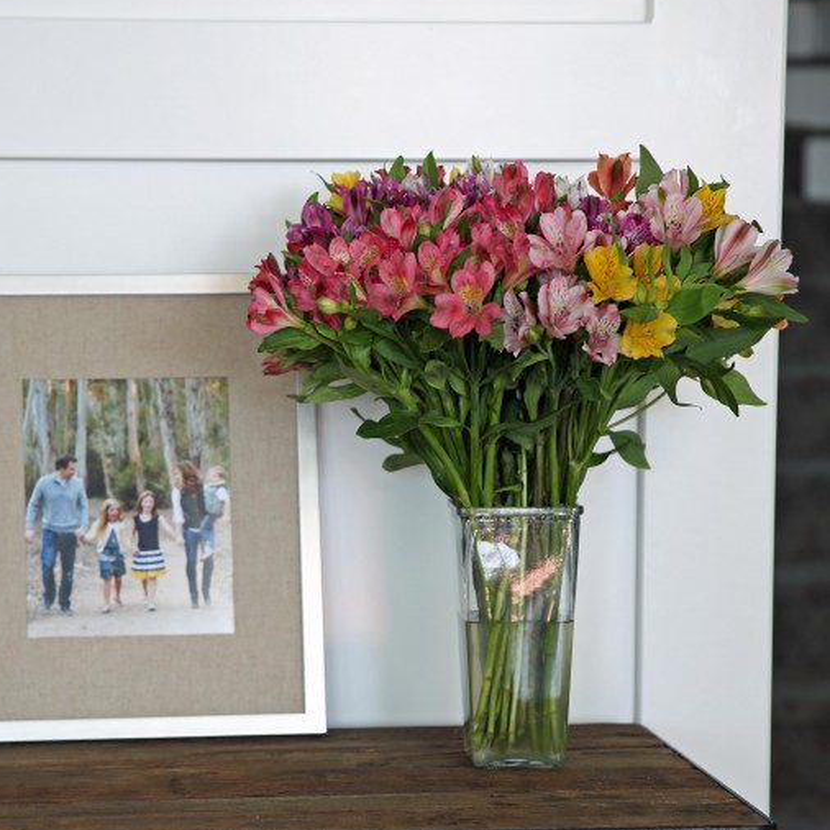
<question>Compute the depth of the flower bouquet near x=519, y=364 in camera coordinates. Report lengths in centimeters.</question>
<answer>192 centimeters</answer>
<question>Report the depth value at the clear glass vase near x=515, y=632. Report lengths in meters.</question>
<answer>1.96 meters</answer>
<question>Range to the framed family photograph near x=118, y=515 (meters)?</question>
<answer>2.15 meters</answer>
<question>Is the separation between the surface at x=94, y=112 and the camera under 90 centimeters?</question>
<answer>no</answer>
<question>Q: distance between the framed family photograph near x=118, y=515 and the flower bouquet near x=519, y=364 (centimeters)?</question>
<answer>45 centimeters</answer>
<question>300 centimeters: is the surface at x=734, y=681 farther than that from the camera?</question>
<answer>no</answer>
